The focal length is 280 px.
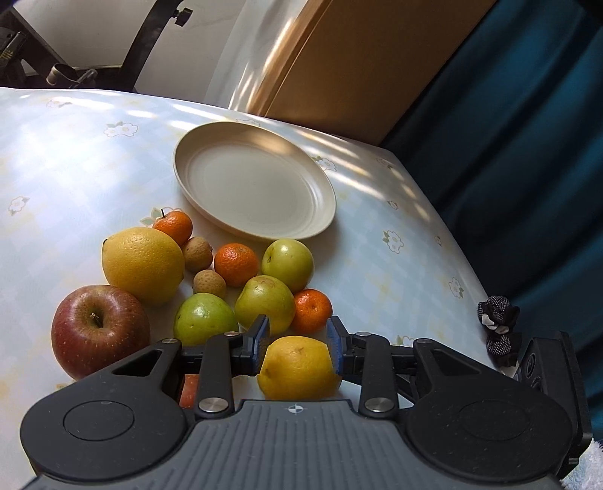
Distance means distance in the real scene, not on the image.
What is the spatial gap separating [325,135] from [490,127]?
0.384m

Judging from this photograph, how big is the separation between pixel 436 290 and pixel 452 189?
0.334 metres

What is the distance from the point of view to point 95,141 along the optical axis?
244mm

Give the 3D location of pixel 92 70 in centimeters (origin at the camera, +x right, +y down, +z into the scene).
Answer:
(-43.2, -39.0, 37.1)

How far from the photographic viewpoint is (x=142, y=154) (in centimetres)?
26.7

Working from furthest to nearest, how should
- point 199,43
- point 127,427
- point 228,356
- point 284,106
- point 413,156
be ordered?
point 199,43, point 413,156, point 284,106, point 228,356, point 127,427

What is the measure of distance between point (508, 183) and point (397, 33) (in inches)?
14.95

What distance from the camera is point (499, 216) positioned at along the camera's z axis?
499 millimetres

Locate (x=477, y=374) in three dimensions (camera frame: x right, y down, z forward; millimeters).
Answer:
(56, 37, 68)

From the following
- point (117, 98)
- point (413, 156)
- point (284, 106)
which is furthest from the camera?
point (413, 156)

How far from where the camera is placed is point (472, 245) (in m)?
0.561

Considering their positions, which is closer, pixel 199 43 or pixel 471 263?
pixel 471 263

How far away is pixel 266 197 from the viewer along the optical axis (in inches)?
12.40

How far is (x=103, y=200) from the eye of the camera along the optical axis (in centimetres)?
21.5

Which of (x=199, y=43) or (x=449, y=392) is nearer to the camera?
(x=449, y=392)

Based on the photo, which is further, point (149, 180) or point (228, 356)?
point (149, 180)

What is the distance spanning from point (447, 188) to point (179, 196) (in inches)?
23.24

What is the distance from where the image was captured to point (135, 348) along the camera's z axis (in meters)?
0.130

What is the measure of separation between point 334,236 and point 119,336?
26.6 centimetres

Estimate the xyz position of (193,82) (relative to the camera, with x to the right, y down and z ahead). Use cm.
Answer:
(-39.1, -65.2, 86.0)

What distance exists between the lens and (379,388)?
68 millimetres

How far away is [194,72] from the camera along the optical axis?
32.55 inches

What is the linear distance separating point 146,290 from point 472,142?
67.1cm
